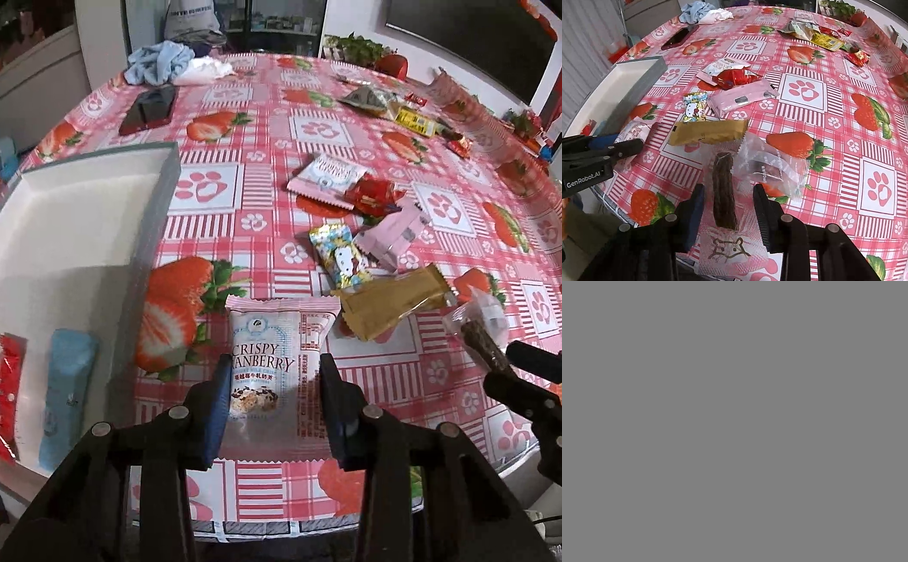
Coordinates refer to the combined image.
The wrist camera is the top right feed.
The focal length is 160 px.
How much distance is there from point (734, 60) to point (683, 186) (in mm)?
222

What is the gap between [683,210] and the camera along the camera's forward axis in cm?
7.9

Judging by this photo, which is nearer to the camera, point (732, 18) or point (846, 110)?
point (846, 110)

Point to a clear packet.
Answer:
(768, 169)

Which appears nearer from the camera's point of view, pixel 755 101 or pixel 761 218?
pixel 761 218

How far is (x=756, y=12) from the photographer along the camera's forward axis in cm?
47.1

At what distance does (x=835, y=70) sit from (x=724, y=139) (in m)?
0.255

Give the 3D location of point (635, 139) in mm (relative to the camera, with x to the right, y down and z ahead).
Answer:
(-115, -2, 156)

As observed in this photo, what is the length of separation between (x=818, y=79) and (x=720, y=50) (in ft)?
0.708

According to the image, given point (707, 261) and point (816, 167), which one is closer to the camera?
point (707, 261)

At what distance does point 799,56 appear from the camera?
0.266 meters

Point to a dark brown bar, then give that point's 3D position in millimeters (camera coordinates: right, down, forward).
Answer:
(724, 190), at (-8, 40, 123)

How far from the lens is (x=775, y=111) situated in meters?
0.201

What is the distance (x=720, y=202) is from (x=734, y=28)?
456mm

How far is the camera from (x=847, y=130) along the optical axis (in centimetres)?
17.3

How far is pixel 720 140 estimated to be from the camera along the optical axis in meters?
0.177

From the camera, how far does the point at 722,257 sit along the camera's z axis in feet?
0.387

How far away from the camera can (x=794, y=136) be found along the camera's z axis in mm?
178

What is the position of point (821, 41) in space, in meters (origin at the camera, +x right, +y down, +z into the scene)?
(0.218, -0.248, 0.294)
